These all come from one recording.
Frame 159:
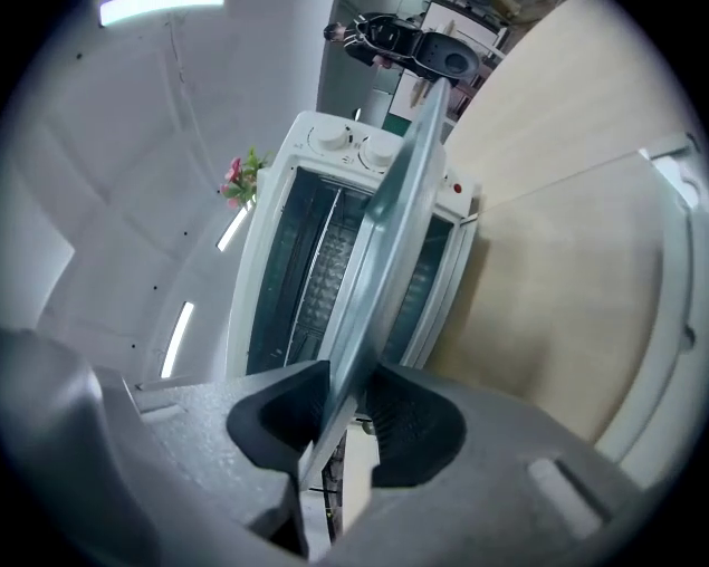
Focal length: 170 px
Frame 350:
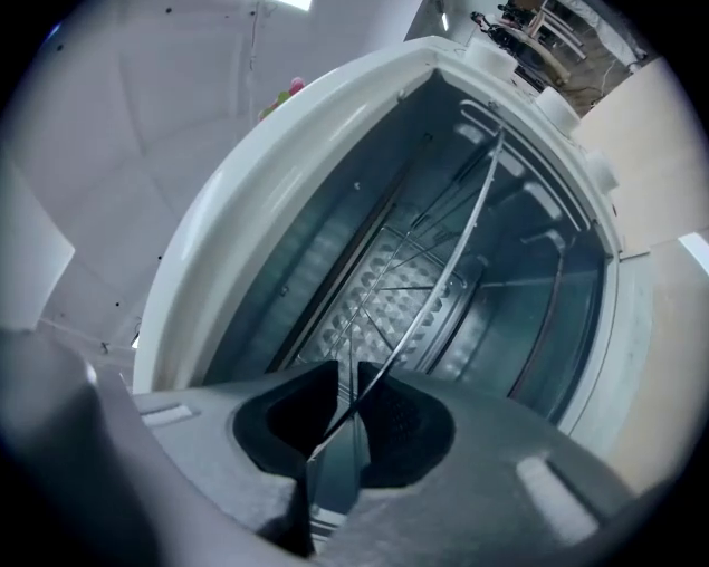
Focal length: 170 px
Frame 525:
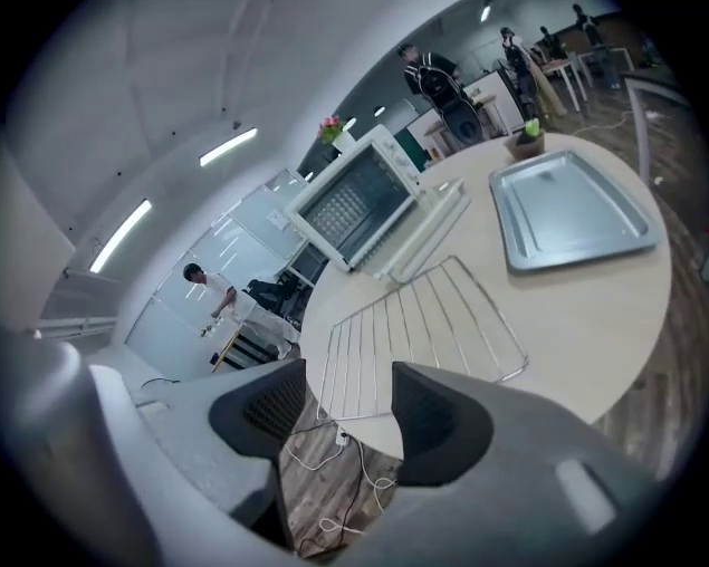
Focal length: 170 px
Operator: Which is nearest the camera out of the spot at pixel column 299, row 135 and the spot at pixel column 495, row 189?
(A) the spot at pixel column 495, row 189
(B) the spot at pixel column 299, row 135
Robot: A
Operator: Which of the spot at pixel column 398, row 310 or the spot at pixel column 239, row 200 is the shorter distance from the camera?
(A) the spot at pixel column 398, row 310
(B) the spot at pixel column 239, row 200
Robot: A
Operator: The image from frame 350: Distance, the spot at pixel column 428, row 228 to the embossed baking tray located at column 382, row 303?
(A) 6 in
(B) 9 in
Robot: A
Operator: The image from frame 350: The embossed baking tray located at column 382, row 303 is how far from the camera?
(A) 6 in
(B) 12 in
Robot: B
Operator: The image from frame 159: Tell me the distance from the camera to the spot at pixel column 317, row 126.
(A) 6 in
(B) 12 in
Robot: A
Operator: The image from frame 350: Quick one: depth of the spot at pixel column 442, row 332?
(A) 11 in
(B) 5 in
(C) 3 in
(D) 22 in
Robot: A
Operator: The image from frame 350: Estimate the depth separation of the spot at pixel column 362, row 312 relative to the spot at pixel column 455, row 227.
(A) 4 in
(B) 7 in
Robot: A
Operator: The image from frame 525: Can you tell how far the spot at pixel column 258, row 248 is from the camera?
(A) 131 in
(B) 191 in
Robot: A
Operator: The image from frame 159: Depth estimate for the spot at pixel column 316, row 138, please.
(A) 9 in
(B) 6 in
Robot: B
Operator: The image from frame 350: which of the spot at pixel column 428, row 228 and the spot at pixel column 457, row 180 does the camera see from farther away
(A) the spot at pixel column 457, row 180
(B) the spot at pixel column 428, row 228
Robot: B
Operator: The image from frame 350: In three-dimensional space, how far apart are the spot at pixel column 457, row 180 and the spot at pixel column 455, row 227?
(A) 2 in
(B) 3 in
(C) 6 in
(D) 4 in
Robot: B
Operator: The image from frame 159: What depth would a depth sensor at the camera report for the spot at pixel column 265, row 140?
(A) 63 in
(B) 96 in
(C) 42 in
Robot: B
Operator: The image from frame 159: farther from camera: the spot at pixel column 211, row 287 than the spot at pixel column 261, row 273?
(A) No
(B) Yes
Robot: B
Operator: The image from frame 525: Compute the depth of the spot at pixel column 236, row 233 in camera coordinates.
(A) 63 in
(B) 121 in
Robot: B
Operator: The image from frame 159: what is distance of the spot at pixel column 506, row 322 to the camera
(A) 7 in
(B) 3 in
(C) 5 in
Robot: C
